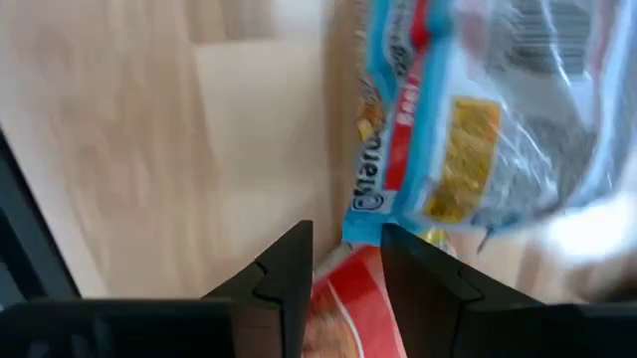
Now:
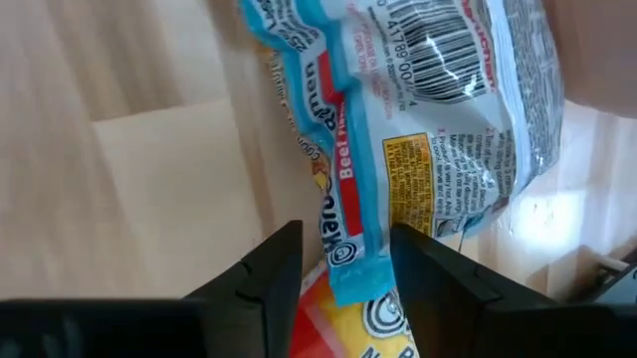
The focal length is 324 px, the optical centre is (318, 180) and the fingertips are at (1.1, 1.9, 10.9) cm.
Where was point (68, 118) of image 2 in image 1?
[172, 38]
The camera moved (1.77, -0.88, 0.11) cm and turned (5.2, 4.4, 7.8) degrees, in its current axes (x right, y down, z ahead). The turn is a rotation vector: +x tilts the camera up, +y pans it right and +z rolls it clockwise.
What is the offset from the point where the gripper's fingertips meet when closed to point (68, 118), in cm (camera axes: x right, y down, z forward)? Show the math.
Same point in image 1: (172, 38)
Lens distortion: small
With the camera's turn undone = (172, 38) rotated by (-5.2, -4.4, -7.8) degrees = (130, 89)
Shift in x = 130 - 68 = 62 px
Pixels from centre = 130 - 318 = -188 px
Depth = (focal length · move right - pixels from centre · move ahead) / shift = (324 · 1.77 - (-188) · 0.11) / 62 = (573.48 - (-20.68)) / 62 = 594.16 / 62 = 9.6 cm
Right of the camera = (x - centre x) · depth / focal length = (68 - 318) · 9.6 / 324 = -7.4 cm
Down from the camera = (y - centre y) · depth / focal length = (118 - 180) · 9.6 / 324 = -1.8 cm
From the fingertips = (right, down, depth) - fingertips = (-7.4, -1.8, 9.6) - (1.1, 1.9, 10.9) = (-8.5, -3.7, -1.3) cm
Between the fingers? no
